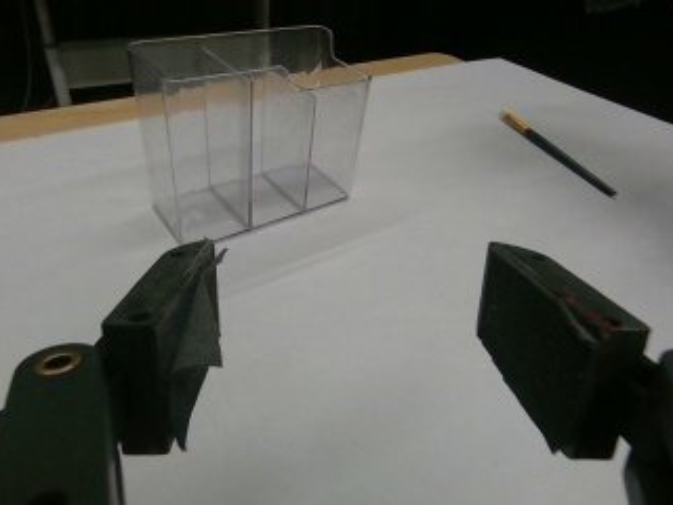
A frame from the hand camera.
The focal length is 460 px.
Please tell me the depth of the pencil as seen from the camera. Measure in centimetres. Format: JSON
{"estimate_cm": 42.5}
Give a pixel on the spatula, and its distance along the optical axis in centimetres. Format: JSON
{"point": null, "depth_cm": null}
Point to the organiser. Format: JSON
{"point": [249, 137]}
